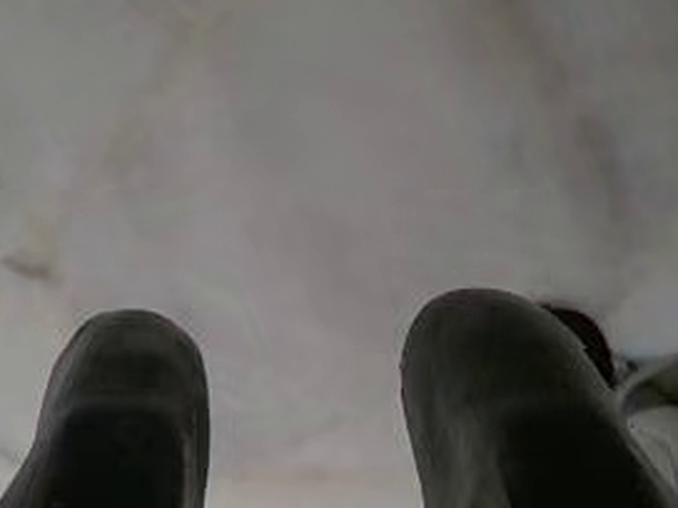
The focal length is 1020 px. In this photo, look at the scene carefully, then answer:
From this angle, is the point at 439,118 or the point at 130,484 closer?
the point at 130,484

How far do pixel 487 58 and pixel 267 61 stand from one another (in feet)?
0.441

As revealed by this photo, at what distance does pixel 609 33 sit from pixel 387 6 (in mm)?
134

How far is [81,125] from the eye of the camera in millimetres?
653

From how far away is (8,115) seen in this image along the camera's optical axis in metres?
0.656

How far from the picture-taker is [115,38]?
0.647 metres

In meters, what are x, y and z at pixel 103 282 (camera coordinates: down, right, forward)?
(0.019, -0.154, 0.656)

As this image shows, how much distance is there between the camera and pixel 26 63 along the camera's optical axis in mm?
655

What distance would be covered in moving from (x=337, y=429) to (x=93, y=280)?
0.186 metres

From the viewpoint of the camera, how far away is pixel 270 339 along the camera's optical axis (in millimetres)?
650

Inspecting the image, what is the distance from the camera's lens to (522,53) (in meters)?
0.640

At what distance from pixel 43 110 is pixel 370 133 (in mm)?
212

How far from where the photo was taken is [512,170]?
25.33 inches

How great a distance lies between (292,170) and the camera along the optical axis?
2.123 ft

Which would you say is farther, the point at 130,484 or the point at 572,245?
the point at 572,245

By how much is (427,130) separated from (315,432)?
202 mm

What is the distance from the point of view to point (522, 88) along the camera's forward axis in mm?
641

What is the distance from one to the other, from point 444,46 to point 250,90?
0.122 metres

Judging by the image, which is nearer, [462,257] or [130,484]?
[130,484]

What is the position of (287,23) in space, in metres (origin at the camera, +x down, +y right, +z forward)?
(-0.142, -0.033, 0.642)

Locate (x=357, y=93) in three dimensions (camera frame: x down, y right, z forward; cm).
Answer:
(-9.8, 1.0, 64.2)
